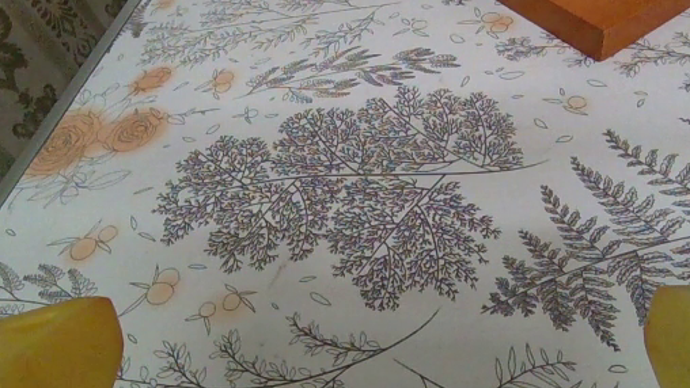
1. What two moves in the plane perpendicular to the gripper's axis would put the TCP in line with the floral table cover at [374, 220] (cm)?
0.1 to the left, then 4.9 down
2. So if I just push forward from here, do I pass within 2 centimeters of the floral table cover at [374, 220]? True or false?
False.
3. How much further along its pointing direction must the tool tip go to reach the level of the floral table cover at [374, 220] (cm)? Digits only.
9.7
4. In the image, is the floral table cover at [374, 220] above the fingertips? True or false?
True.
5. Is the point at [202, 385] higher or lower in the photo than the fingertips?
Lower.
